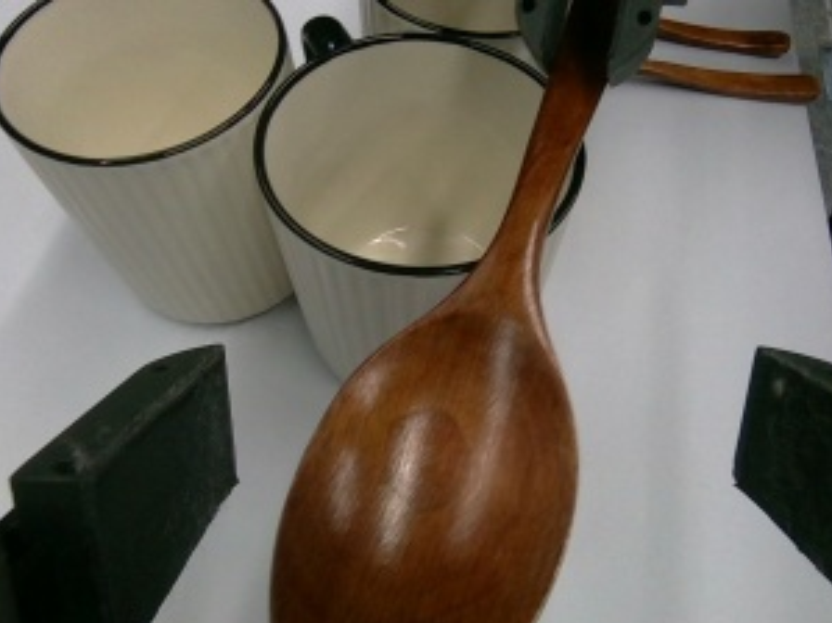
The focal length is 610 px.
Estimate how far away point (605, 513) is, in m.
0.213
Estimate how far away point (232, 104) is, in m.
0.233
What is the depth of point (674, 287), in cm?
25.7
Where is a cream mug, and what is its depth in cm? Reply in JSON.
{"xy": [399, 182], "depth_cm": 23.0}
